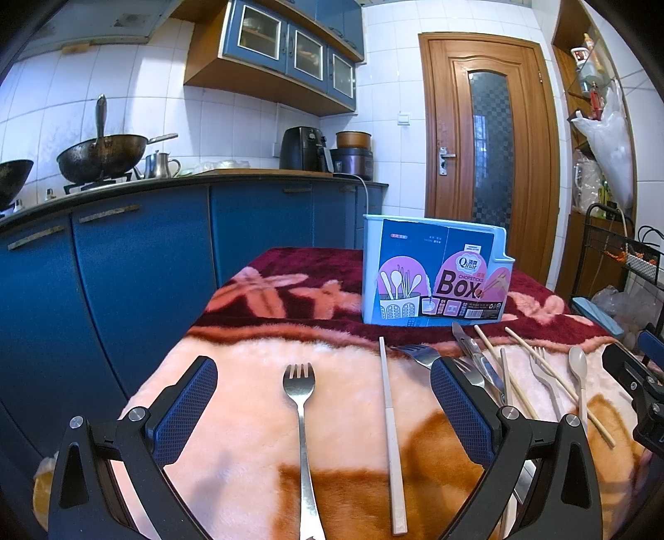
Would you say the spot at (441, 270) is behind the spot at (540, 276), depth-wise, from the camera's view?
no
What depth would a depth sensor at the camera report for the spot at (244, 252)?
The depth is 76.7 cm.
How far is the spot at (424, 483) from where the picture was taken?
Roughly 10.2 cm.
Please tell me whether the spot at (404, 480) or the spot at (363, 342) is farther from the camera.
The spot at (363, 342), I'd say.
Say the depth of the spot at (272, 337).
Roughly 24.4 cm.
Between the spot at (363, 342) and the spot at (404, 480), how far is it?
Close to 14.2 cm.
